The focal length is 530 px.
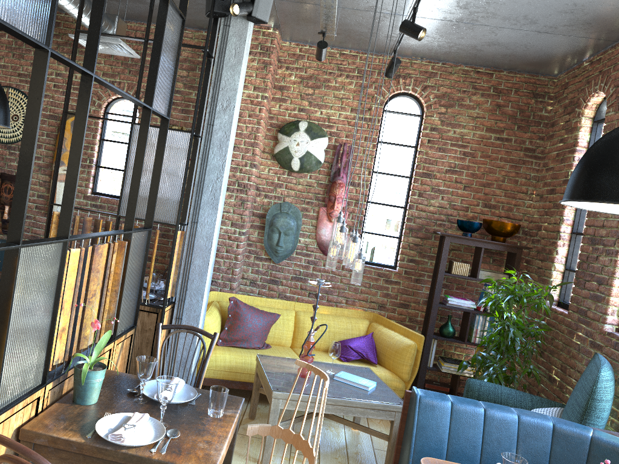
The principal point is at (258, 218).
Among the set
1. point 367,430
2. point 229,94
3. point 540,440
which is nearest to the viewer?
point 540,440

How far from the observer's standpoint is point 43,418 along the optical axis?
208cm

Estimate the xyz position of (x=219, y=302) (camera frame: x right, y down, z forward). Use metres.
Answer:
(-0.37, 0.80, 5.00)

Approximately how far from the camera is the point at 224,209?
513 centimetres

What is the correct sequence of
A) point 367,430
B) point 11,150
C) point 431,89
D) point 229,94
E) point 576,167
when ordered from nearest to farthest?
point 576,167 < point 367,430 < point 229,94 < point 431,89 < point 11,150

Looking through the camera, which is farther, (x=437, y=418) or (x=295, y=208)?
(x=295, y=208)

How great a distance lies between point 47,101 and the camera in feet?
18.7

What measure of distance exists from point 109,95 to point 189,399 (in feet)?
13.1

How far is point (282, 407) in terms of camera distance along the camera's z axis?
3.45m

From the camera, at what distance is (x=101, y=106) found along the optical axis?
5.63 meters

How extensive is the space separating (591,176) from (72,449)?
1.97m

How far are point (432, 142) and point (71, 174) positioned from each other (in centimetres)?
401

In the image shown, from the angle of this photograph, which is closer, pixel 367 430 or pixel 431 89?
pixel 367 430

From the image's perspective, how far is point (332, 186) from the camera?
5262 millimetres

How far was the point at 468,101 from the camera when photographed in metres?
5.21

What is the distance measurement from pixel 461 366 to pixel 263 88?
3019 mm

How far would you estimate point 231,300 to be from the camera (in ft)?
15.4

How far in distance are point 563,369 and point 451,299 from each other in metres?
1.15

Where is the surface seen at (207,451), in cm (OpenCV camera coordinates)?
(-19, 89, 203)

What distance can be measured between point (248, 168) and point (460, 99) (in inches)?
85.8

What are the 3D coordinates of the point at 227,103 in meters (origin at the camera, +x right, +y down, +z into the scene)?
(-0.23, -0.85, 3.94)

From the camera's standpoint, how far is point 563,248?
4480 mm

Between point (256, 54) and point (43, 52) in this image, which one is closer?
point (43, 52)
